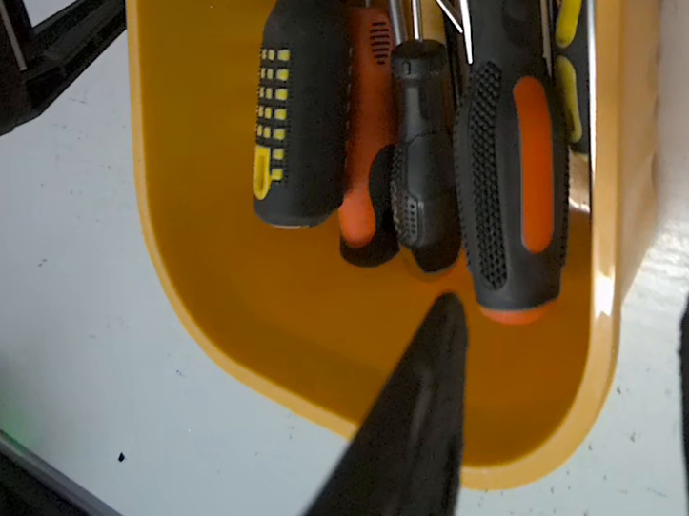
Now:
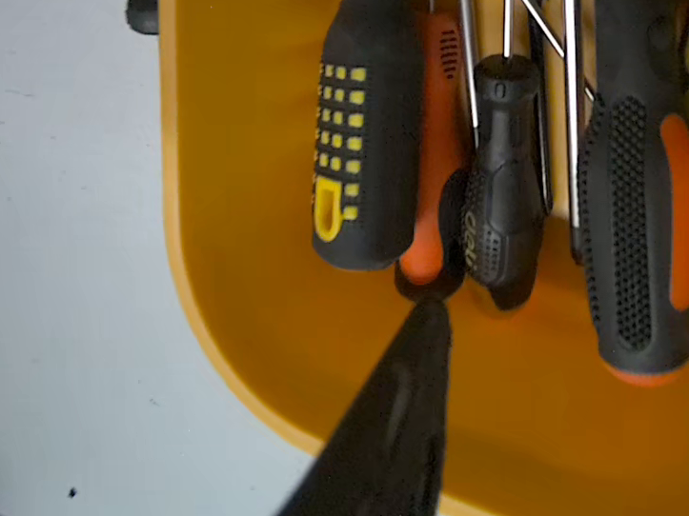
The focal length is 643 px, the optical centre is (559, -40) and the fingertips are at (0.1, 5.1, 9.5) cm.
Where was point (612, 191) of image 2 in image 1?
[470, 144]
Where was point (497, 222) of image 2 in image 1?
[414, 188]
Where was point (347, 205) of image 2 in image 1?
[274, 167]
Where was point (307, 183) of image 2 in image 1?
[250, 153]
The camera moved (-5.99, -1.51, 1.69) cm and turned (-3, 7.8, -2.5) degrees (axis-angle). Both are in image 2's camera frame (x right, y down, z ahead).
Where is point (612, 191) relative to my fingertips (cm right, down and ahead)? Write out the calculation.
Match in image 1: (470, 144)
Lens distortion: small
Without the rotation = (470, 144) rotated by (3, -7.8, 2.5) degrees = (373, 107)
Parallax in x = 373 - 612 = -239 px
Pixels from centre = 373 - 559 = -186 px
Depth = (focal length * move right - pixels from centre * move ahead) / parallax = (643 * (-5.99) - (-186) * 1.69) / (-239) = (-3851.57 - (-314.34)) / (-239) = -3537.23 / (-239) = 14.8 cm
Right of the camera ~ 1.2 cm
Down from the camera ~ 5.0 cm
Offset = (right, down, depth) - fingertips = (1.2, 5.0, 14.8) - (0.1, 5.1, 9.5) = (1.1, -0.1, 5.3) cm
Would the fingertips close on that exact spot? no
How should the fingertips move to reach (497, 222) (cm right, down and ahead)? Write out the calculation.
Match in image 1: (414, 188)
Lens distortion: small
Without the rotation = (414, 188) rotated by (3, -7.8, 2.5) degrees = (312, 151)
Parallax in x = 312 - 497 = -185 px
Pixels from centre = 312 - 559 = -247 px
Depth = (focal length * move right - pixels from centre * move ahead) / parallax = (643 * (-5.99) - (-247) * 1.69) / (-185) = (-3851.57 - (-417.43)) / (-185) = -3434.14 / (-185) = 18.6 cm
Right of the camera ~ -1.8 cm
Down from the camera ~ 7.0 cm
Offset = (right, down, depth) - fingertips = (-1.8, 7.0, 18.6) - (0.1, 5.1, 9.5) = (-1.9, 1.9, 9.1) cm
Would the fingertips close on that exact spot? no
